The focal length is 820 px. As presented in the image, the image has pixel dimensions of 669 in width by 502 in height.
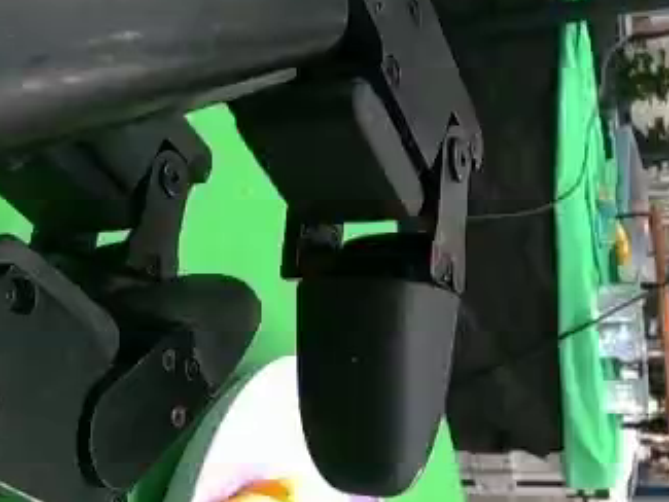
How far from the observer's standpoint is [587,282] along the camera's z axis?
1030mm

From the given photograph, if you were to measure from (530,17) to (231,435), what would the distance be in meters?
0.69

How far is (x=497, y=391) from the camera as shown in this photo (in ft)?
3.65

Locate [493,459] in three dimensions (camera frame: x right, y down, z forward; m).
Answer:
(0.231, 0.306, 1.170)

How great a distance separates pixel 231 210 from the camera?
35.1cm

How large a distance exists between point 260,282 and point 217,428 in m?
0.10

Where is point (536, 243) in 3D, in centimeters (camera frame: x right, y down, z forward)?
(25.0, -0.9, 100.0)

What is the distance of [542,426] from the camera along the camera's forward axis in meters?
1.12

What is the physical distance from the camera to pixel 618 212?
138.7 cm

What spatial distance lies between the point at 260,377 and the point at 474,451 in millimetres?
928

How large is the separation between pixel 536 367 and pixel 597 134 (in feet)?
1.12

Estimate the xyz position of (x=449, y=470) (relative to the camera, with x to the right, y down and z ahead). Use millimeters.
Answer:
(92, 176, 642)

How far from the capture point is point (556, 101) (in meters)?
0.92

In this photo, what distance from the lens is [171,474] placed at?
286 millimetres

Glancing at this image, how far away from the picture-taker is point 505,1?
34.81 inches

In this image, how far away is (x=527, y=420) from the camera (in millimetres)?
1119
